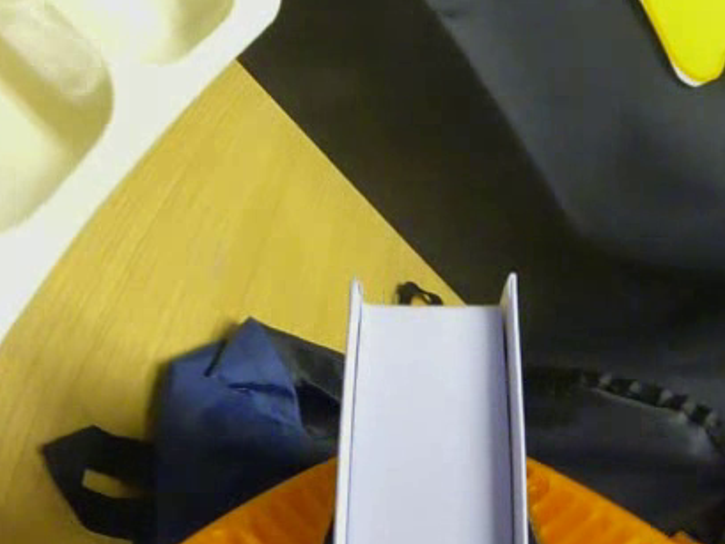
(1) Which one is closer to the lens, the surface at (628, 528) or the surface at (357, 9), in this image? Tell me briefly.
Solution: That's the surface at (628, 528).
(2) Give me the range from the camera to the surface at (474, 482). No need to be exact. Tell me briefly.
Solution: 110 mm.
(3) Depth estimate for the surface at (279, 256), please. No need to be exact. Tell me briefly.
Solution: Looks like 428 mm.
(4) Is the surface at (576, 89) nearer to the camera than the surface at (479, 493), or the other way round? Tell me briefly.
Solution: The surface at (479, 493) is in front.
